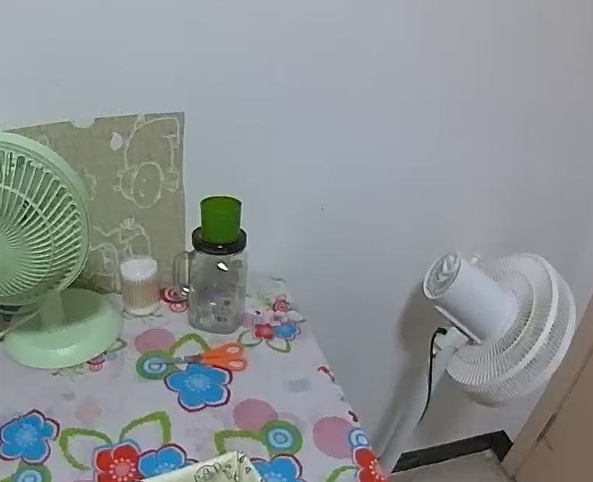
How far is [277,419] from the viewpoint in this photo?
53.8cm

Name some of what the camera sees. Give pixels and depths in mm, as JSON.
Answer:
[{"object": "cotton swab jar", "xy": [140, 285], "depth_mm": 665}, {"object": "white floor fan", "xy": [500, 324], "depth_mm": 781}, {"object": "flowered table", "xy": [62, 465], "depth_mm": 428}, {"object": "green lid", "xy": [221, 219], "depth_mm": 604}]

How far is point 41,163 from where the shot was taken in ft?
1.384

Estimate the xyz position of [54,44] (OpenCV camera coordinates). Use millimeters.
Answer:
(-294, -284, 551)

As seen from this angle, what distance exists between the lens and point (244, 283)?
0.657 m

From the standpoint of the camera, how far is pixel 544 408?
1257 mm

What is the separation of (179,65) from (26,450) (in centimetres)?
53.5

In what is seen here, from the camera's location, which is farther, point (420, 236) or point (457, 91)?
point (420, 236)

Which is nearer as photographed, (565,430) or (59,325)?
(59,325)

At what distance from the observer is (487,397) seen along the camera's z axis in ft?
2.537

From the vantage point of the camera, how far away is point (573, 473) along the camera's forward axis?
3.696 feet

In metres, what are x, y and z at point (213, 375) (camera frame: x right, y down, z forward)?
(-0.105, 0.172, 0.590)

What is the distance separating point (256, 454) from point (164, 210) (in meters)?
0.395

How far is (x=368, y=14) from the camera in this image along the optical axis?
0.683 metres

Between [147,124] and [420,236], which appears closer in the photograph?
[147,124]

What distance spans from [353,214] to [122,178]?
0.385 m

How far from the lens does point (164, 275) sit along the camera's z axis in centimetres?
75.8

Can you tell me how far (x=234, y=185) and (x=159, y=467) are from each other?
435 mm
